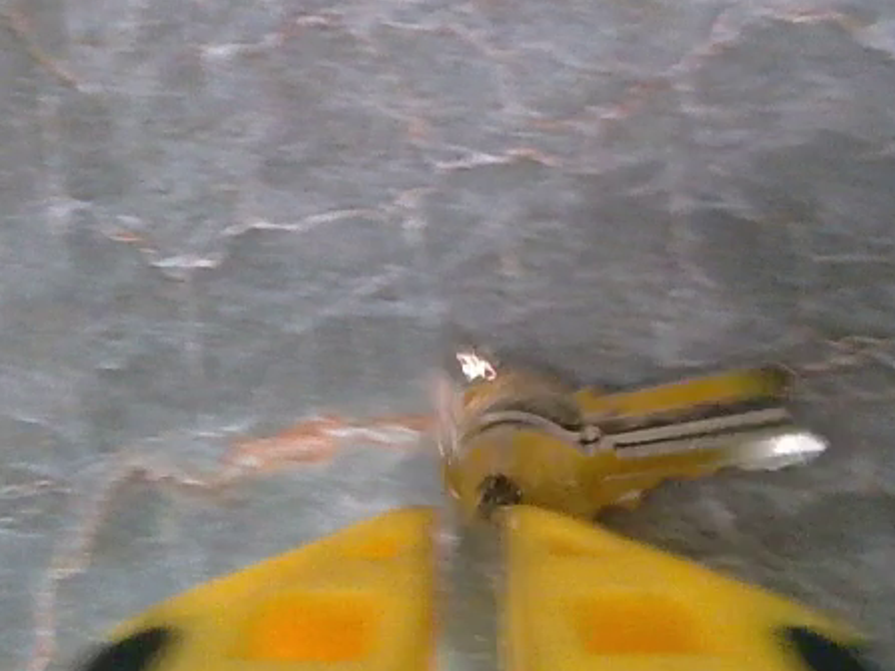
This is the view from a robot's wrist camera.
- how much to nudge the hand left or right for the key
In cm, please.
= right 1.7
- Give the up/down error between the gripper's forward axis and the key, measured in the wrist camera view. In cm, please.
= up 1.5
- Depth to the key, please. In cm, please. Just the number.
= 8.9
